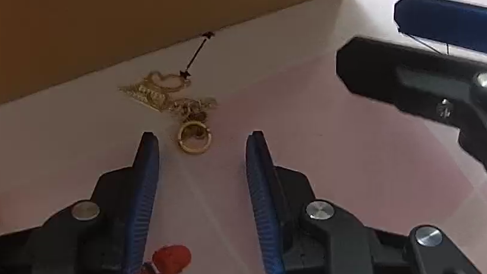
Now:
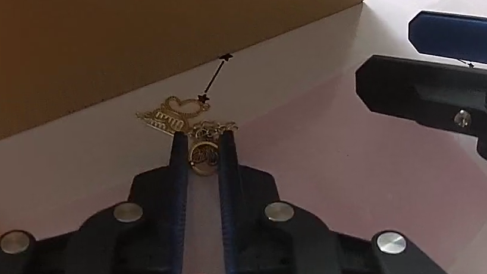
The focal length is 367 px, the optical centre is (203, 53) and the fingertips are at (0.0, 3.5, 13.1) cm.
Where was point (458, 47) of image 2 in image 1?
[444, 32]
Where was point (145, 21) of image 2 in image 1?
out of view
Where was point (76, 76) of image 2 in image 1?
[65, 49]
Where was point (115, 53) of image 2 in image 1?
[104, 28]
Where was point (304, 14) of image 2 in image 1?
out of view
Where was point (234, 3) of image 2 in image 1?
out of view
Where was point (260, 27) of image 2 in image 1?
[244, 8]
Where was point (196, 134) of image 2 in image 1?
[177, 110]
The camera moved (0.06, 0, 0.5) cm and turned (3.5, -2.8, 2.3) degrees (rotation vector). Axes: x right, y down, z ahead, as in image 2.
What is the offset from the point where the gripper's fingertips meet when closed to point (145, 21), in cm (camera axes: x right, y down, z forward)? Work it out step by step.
In image 1: out of view, so can't triangulate
Estimated depth: about 12.7 cm
Right of the camera = (x - centre x) * depth / focal length = (145 - 203) * 12.7 / 367 = -2.0 cm
Down from the camera = (y - centre y) * depth / focal length = (21 - 53) * 12.7 / 367 = -1.1 cm
From the fingertips = (right, down, depth) - fingertips = (-2.0, -1.1, 12.7) - (0.0, 3.5, 13.1) = (-2.0, -4.6, -0.4) cm
Between the fingers? no
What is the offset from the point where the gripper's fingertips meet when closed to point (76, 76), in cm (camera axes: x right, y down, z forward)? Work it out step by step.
In image 1: (65, 49)
Lens distortion: small
With the camera's turn undone = (65, 49) rotated by (-3.5, 2.8, -2.3) degrees = (85, 76)
Shift in x = 85 - 76 = 9 px, too small to triangulate
Estimated depth: about 12.9 cm
Right of the camera: about -4.7 cm
Down from the camera: about 0.9 cm
From the fingertips = (right, down, depth) - fingertips = (-4.7, 0.9, 12.9) - (0.0, 3.5, 13.1) = (-4.7, -2.6, -0.2) cm
Between the fingers? no
